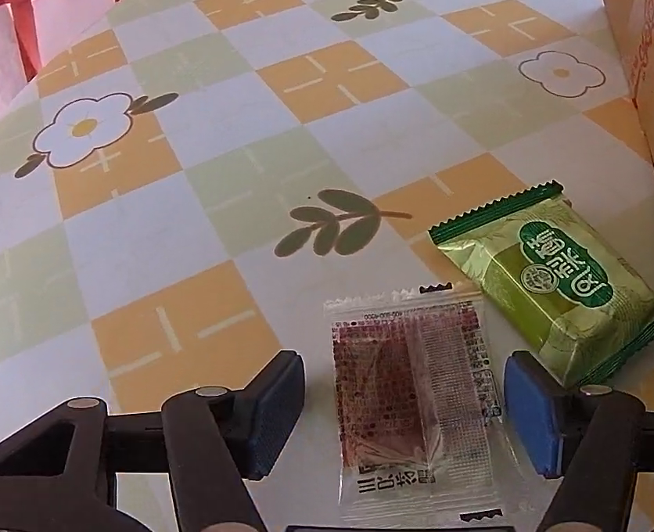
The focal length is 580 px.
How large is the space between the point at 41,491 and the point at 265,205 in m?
0.15

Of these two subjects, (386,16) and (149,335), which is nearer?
(149,335)

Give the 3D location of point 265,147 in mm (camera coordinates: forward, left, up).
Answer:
(225, 24, 46)

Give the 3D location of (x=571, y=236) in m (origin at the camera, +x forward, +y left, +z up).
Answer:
(0.156, -0.069, 0.008)

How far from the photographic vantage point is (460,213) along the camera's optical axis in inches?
7.50

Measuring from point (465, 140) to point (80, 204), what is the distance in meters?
0.15

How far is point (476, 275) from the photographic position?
0.16m

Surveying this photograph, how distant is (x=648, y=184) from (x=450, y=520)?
0.14 meters

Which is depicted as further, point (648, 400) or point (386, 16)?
point (386, 16)

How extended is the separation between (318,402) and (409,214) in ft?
0.24

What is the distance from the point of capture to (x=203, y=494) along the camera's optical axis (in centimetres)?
7.3

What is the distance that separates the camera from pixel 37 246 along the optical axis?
205mm

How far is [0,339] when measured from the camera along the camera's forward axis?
180mm

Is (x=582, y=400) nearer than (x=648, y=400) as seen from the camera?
Yes

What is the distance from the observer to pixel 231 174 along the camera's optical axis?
0.712 feet

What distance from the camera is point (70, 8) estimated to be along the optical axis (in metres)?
0.61

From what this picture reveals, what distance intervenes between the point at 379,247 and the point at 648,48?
0.13 m

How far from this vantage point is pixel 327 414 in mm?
147

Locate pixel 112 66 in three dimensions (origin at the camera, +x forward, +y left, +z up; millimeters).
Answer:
(286, 118, 103)

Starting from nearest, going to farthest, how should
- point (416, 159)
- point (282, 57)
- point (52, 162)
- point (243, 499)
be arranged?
point (243, 499), point (416, 159), point (52, 162), point (282, 57)

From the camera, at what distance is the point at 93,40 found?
0.31 metres

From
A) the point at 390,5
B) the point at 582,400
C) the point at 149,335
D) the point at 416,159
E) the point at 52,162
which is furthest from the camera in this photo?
the point at 390,5

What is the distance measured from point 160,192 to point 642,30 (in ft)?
0.67
